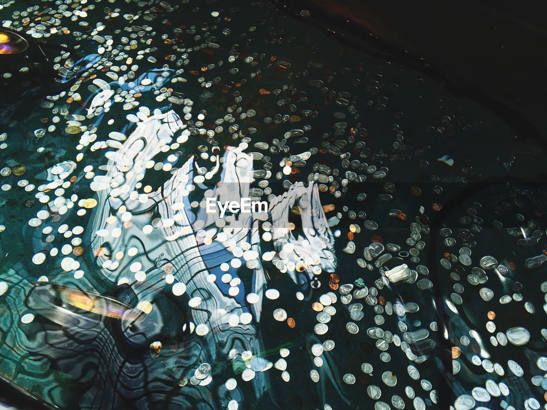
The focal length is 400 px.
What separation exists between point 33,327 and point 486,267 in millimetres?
693

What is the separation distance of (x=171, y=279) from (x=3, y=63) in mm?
681

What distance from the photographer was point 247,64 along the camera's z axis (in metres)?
0.84

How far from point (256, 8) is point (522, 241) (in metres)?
0.73

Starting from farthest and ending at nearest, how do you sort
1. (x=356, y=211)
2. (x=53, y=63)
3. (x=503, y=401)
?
(x=53, y=63), (x=356, y=211), (x=503, y=401)

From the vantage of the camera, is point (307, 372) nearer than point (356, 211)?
Yes

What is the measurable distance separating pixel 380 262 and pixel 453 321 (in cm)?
13

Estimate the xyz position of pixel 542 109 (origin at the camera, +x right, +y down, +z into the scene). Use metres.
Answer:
(0.45, -0.16, 0.67)

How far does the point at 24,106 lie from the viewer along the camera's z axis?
837mm

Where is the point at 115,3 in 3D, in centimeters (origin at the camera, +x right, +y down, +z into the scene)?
(-39, -50, 98)

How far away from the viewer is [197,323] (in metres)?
0.59

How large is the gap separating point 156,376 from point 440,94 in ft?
2.25

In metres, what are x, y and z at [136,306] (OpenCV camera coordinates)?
(-0.21, 0.15, 0.61)

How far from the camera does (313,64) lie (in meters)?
0.83

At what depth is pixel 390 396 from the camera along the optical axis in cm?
53

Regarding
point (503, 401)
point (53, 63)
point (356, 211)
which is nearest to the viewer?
point (503, 401)

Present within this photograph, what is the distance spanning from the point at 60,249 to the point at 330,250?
0.44 m

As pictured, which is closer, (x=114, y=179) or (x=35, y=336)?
(x=35, y=336)

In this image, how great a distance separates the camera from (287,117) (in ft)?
2.52

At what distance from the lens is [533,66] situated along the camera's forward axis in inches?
25.1

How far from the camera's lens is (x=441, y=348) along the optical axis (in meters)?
0.56

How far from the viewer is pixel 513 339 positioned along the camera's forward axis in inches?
22.0
